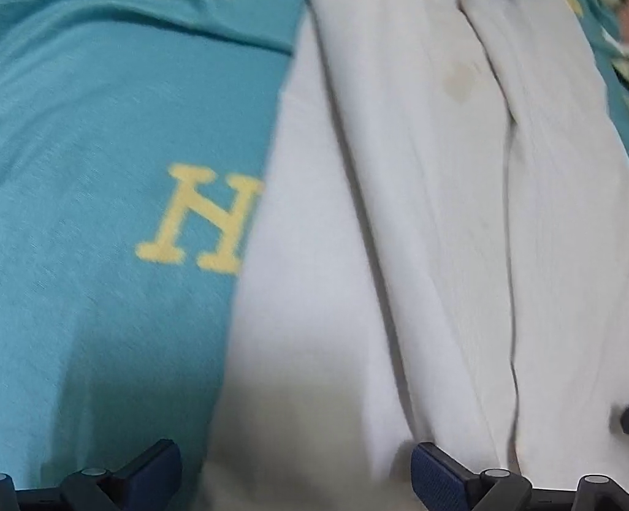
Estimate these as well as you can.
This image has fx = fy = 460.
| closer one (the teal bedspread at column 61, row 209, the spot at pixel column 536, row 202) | teal bedspread at column 61, row 209 |
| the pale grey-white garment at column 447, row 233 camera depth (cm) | 20.4 |
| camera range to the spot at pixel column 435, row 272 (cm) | 17.5 |
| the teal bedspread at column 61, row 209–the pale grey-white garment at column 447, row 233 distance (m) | 0.166 |
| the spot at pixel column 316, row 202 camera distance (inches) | 7.4 |
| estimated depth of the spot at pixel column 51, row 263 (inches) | 6.1 |
